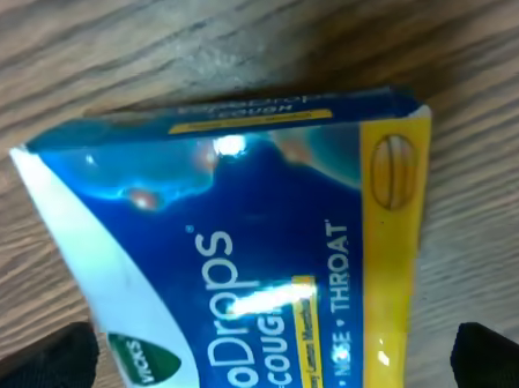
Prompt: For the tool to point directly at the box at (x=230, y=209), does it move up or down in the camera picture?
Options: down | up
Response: up

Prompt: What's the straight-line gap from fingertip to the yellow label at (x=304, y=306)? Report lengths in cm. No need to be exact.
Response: 2 centimetres

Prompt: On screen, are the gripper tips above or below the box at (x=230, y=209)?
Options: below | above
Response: below

